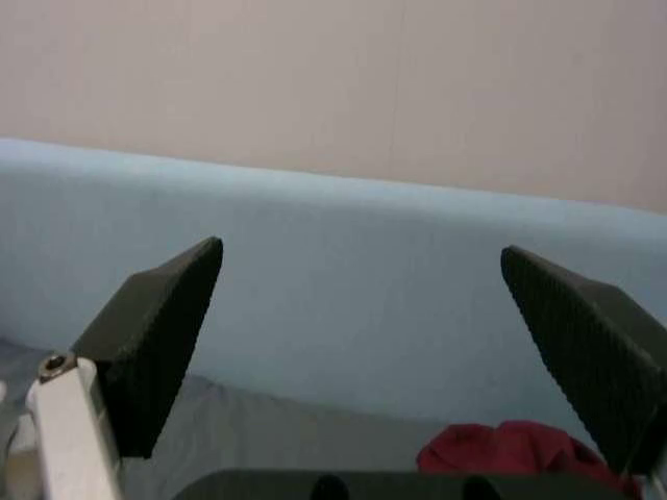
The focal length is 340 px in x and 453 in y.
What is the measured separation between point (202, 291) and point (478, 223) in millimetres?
345

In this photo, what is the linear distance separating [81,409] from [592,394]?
0.113 metres

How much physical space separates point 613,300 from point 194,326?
4.53 inches

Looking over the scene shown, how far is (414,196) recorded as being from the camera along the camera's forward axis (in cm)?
39.0

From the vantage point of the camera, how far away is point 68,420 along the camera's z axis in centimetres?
6.0

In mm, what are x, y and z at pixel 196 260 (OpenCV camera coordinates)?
(-40, 2, 102)

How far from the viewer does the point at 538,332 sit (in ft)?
0.339

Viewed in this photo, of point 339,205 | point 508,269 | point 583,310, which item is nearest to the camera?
point 583,310

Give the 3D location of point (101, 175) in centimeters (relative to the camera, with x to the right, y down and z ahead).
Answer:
(-29.9, -7.4, 43.8)

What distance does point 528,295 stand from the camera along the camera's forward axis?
4.20 inches

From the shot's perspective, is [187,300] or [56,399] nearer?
[56,399]

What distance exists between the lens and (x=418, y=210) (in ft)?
1.276

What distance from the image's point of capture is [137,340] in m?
0.074

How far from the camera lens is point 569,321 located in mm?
89

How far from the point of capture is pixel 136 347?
0.073 m

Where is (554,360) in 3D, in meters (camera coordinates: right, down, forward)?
(0.064, 0.024, 0.096)

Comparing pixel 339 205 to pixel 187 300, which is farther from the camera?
pixel 339 205

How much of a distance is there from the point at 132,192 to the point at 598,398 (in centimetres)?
48.3

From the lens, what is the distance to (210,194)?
423 mm

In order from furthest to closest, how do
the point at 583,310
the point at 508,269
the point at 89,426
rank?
1. the point at 508,269
2. the point at 583,310
3. the point at 89,426

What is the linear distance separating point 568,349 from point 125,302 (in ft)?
0.381

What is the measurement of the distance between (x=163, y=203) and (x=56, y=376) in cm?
40.2
